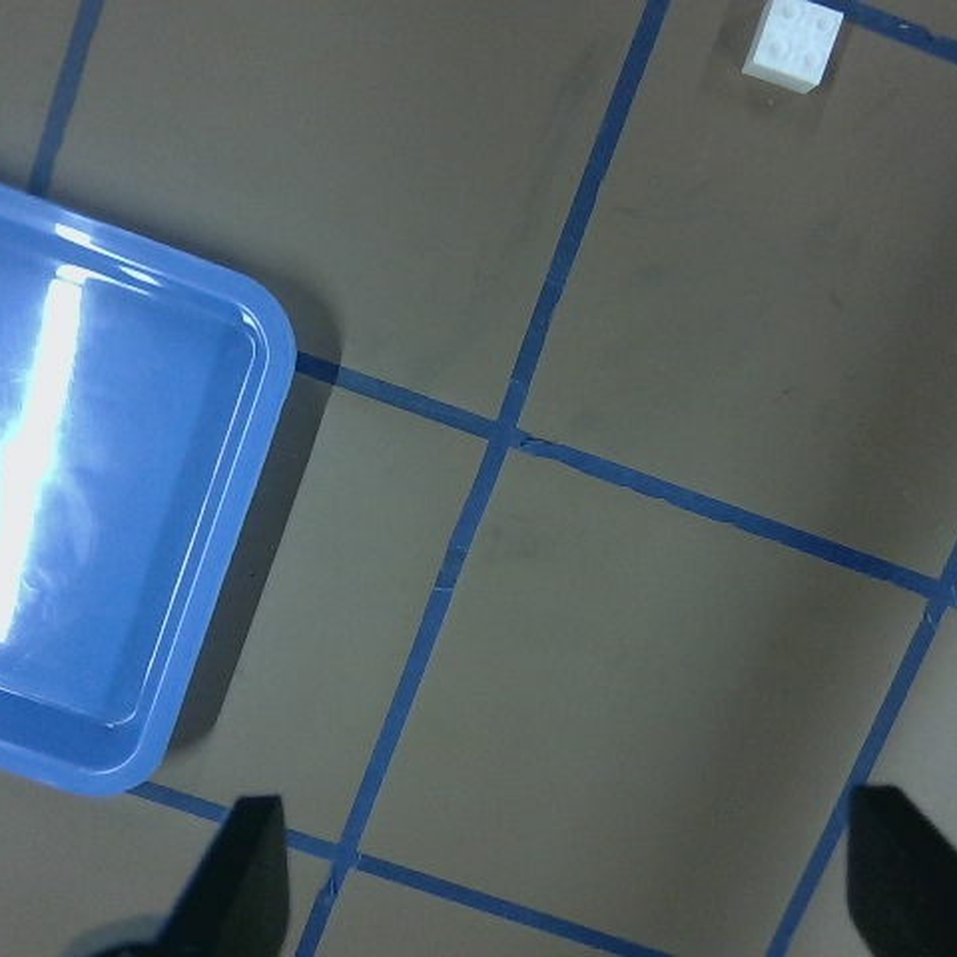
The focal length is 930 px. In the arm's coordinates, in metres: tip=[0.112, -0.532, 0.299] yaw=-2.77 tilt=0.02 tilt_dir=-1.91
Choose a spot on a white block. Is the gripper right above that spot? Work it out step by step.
White block: pixel (796, 34)
Going straight down, the gripper lands at: (512, 534)
Gap right in the picture ≈ 0.129 m
Gap up in the picture ≈ 0.224 m
Picture right, in the arm's axes = (cos(yaw), sin(yaw)) = (cos(-2.77), sin(-2.77)) = (-0.932, -0.363)
Picture up, in the arm's axes = (-sin(yaw), cos(yaw)) = (0.363, -0.932)
Move = gap right * picture right + gap up * picture up = 0.129 * (-0.932, -0.363) + 0.224 * (0.363, -0.932) = (-0.039, -0.256) m
New position = tip + move = (0.112, -0.532) + (-0.039, -0.256) = (0.073, -0.788) m
Length of the move = sqrt((-0.039)^2 + (-0.256)^2) = 0.259 m
Lined up (within 0.02 m)? 0.259 >= 0.02, so no
